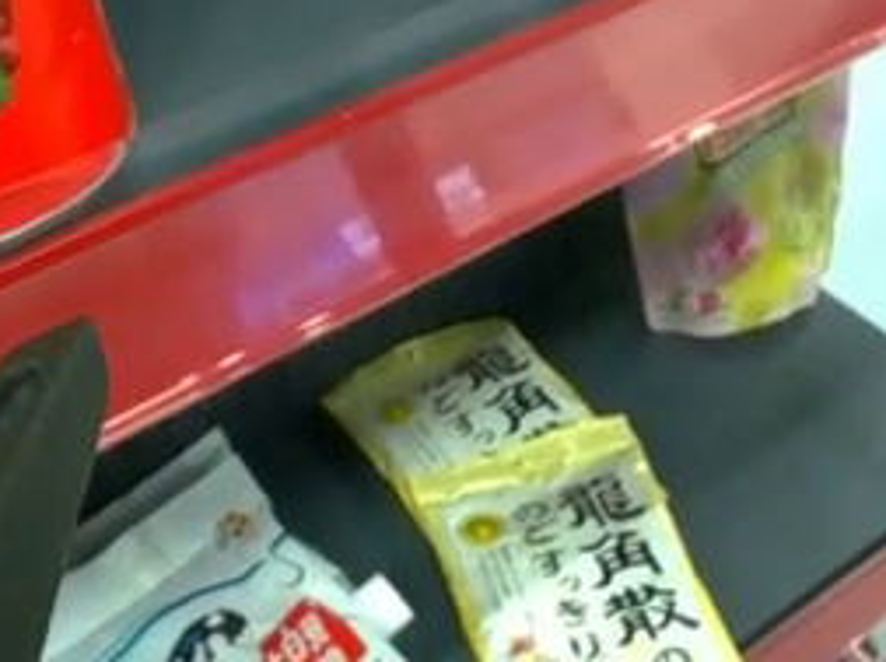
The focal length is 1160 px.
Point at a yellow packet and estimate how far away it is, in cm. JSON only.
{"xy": [583, 600], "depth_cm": 60.9}
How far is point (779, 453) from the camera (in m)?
0.698
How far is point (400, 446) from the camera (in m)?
0.695
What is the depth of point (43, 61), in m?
0.195
